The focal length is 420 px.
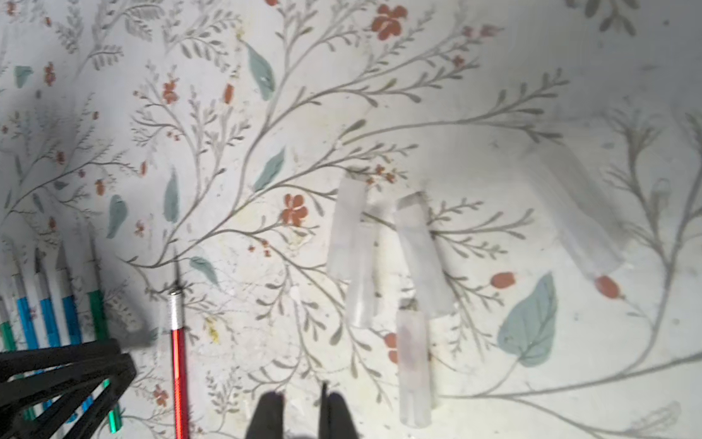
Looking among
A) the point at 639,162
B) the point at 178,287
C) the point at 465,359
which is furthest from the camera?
the point at 178,287

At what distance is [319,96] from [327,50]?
1.9 centimetres

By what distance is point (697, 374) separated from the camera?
0.469 feet

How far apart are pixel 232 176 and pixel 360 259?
3.39 inches

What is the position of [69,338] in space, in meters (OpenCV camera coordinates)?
(-0.225, 0.088, 0.326)

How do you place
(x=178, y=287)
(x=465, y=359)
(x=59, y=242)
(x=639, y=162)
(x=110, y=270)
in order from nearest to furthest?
(x=639, y=162)
(x=465, y=359)
(x=178, y=287)
(x=110, y=270)
(x=59, y=242)

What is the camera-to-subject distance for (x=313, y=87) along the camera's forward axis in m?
0.189

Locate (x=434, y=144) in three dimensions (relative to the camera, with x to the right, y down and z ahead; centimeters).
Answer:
(3.1, -2.8, 16.8)

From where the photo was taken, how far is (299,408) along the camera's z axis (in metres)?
0.220

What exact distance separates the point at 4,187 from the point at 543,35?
0.434 m

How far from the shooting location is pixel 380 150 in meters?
0.179

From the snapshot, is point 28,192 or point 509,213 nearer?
point 509,213

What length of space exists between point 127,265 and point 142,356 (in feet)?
0.188

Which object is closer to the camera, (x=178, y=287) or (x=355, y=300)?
(x=355, y=300)

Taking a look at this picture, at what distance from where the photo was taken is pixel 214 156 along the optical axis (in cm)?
22.4

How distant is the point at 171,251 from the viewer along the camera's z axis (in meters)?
0.252

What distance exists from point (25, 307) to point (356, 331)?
1.064 feet

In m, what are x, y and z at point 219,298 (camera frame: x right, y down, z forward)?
(-0.075, 0.041, 0.237)

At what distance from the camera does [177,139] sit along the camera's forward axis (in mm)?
237

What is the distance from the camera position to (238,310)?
0.231m

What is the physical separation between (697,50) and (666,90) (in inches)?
0.47

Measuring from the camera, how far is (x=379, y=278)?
0.618 feet
